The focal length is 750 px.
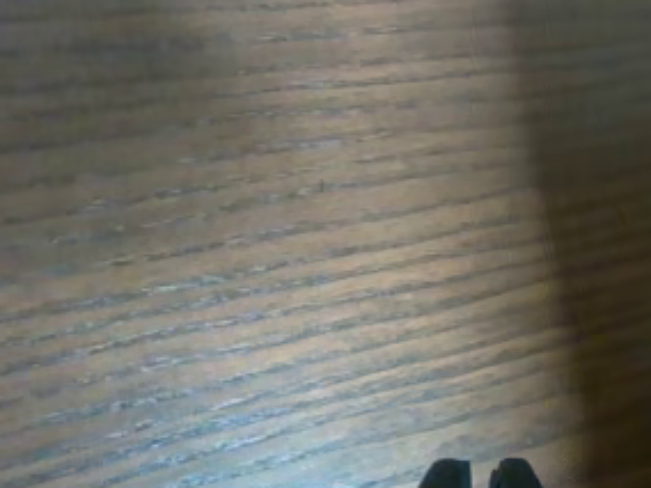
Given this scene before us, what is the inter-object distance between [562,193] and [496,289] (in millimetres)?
33

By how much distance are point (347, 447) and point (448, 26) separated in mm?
105

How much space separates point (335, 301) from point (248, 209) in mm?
28

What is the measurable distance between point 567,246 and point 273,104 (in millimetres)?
85

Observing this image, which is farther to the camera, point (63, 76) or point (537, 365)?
point (537, 365)

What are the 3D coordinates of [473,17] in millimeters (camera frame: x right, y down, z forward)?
(38, -58, 187)

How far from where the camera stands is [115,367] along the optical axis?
0.161 meters

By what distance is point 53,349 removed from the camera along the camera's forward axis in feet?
0.519

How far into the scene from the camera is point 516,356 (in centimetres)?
18.7

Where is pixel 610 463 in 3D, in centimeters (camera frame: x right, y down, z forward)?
(7.8, 6.1, 19.5)

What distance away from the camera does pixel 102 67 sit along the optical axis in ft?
0.531

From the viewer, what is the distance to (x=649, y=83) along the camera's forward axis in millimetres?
202

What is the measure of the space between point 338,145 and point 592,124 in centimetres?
7.4

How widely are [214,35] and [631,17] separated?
117 millimetres

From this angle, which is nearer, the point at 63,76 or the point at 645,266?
the point at 63,76

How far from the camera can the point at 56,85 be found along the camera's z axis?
0.160 m

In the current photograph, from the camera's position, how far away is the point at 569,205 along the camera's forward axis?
7.61 inches

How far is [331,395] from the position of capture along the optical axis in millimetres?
173

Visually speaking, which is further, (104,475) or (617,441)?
(617,441)

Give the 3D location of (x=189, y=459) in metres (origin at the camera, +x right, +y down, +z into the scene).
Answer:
(-0.027, 0.045, 0.164)

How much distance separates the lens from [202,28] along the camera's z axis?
16.8 cm
